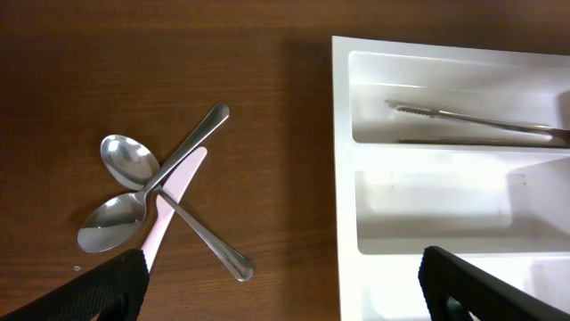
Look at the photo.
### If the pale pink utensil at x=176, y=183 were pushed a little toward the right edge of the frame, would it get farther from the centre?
no

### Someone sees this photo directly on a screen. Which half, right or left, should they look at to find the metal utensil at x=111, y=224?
left

